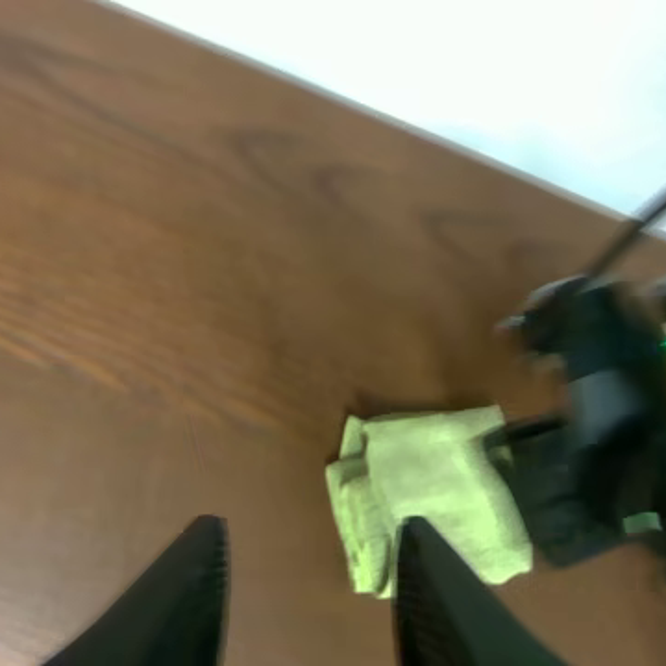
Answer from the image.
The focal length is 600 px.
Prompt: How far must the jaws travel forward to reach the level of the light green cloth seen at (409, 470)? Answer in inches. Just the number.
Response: 11.8

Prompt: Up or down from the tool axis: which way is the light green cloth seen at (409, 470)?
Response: down

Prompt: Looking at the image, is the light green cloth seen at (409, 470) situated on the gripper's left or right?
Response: right

